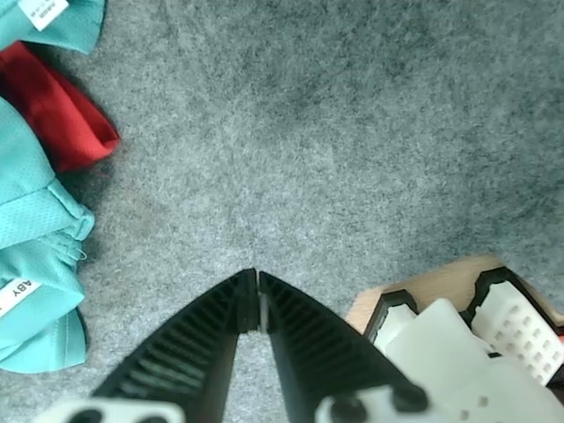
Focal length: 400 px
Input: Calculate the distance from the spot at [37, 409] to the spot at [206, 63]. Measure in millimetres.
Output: 230 millimetres
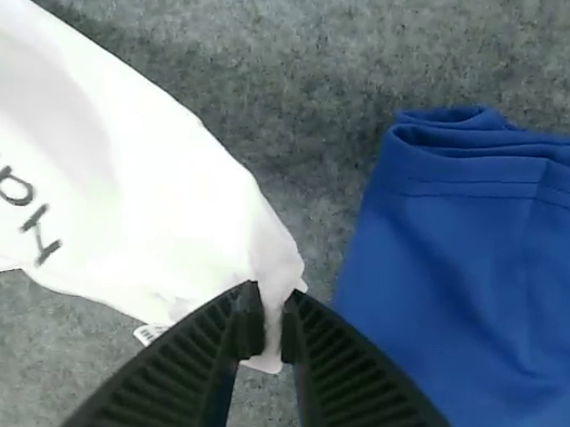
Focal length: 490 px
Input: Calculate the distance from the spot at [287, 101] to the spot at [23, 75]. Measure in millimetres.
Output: 99 millimetres
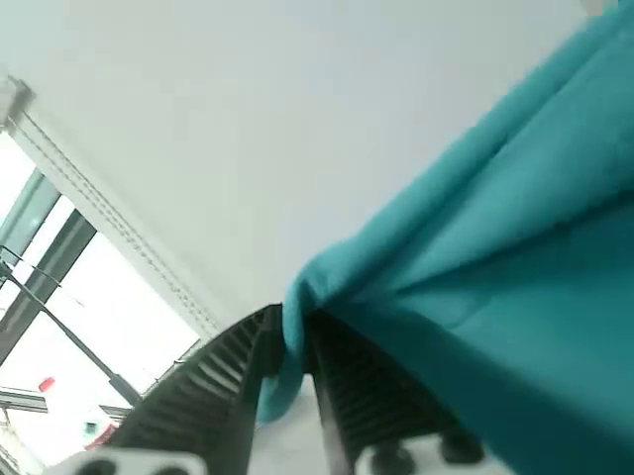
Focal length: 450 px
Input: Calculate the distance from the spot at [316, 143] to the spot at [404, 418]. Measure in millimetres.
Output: 503 millimetres
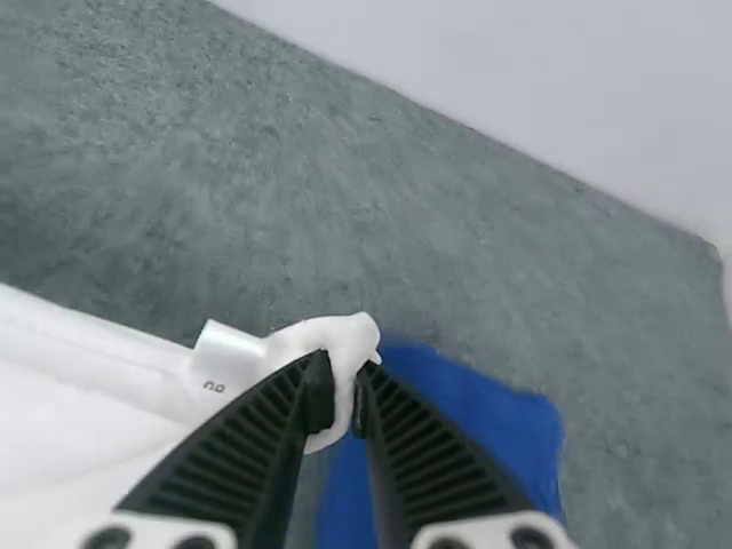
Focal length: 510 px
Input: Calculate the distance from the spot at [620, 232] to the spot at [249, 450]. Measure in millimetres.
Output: 466 millimetres
